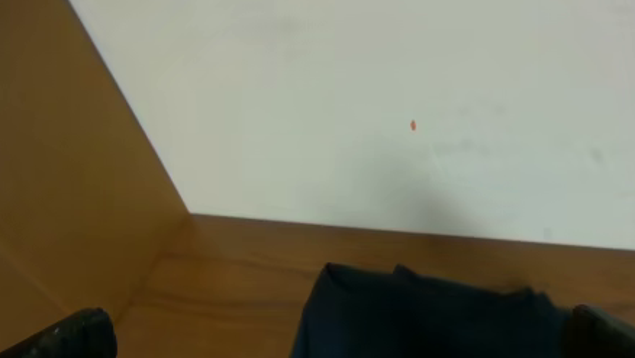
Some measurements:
> Let me check the distance from the spot at pixel (548,334) to the spot at pixel (28,279). [cm]
49.7
> Let me check the distance from the spot at pixel (19,309) to the spot at pixel (221,63). [cm]
31.7
> Let me check the distance from the spot at pixel (51,221) to the spot at pixel (470,123). [cm]
44.3
> Which one is more distant from the lens: the spot at pixel (221,63) or the spot at pixel (548,334)?
spot at pixel (221,63)
> Tell me if the spot at pixel (512,194) is nearer to the camera than 30 centimeters. (yes/no)
no
> is the spot at pixel (51,221) closer than 120 centimeters to the camera
(yes/no)
yes
> Is the separation between the spot at pixel (470,123) and the camera under 70 centimeters? (yes/no)
yes
> Distance of the spot at pixel (19,309) from the lens in cm?
47.5
